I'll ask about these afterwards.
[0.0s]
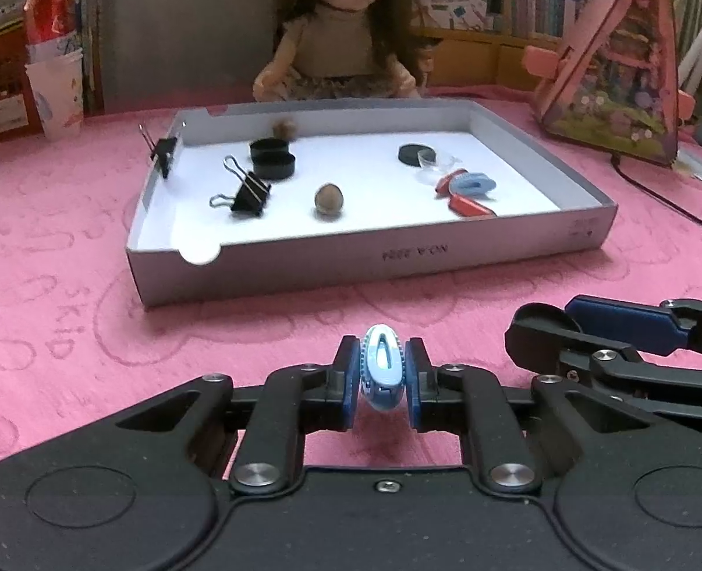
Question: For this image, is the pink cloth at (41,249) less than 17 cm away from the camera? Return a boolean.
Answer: False

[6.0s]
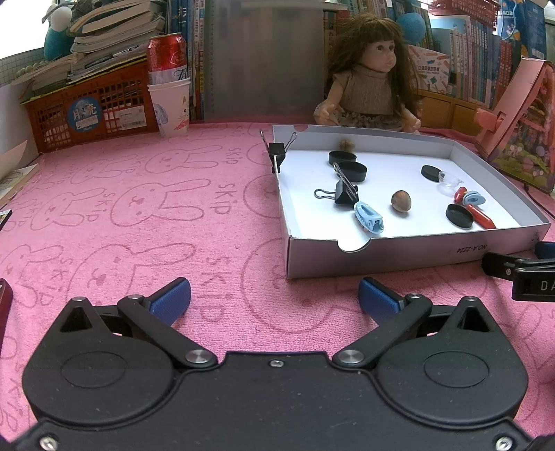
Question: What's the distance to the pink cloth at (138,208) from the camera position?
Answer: 22.8 cm.

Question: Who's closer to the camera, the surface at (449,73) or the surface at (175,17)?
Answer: The surface at (175,17).

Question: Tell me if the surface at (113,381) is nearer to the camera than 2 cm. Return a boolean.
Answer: False

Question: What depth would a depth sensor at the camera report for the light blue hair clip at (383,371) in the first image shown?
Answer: 13.0 cm.

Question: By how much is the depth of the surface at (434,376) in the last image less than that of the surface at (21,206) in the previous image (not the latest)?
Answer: 24.2 cm.

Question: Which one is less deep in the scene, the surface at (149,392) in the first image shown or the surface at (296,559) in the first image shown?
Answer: The surface at (296,559) in the first image shown.

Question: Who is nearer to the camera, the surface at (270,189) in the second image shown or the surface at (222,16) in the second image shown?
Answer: The surface at (270,189) in the second image shown.

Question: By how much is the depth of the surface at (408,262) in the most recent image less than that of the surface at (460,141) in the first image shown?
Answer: 24.1 cm.

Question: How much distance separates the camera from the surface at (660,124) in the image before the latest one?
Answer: 38.7 cm.

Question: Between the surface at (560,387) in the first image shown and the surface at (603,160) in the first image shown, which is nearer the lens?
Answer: The surface at (560,387) in the first image shown.

